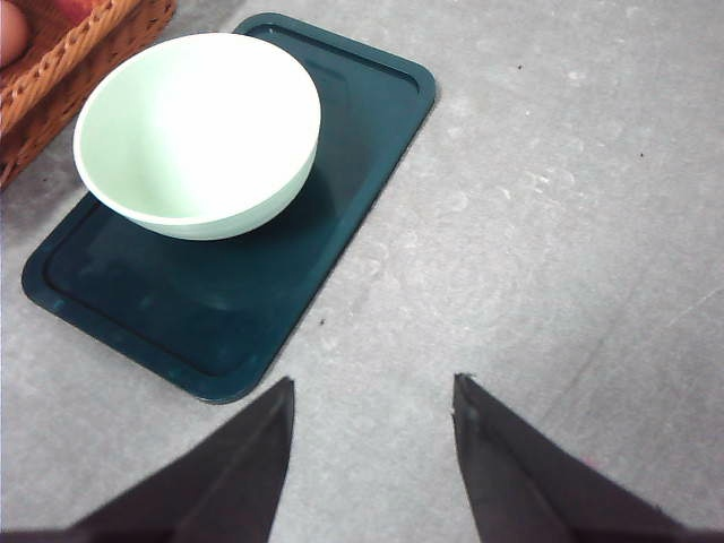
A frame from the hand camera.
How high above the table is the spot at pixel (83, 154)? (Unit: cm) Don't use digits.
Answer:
Six centimetres.
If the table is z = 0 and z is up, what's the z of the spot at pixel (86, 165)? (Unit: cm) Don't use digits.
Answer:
Six centimetres.
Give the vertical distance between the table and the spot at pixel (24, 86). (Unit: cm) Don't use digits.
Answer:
Six centimetres.
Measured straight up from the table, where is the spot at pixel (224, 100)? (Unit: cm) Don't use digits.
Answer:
Three centimetres.
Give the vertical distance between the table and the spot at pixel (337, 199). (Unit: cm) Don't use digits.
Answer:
Zero centimetres.
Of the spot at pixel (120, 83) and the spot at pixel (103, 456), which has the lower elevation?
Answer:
The spot at pixel (103, 456).
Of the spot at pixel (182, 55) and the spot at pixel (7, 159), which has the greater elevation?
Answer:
The spot at pixel (182, 55).
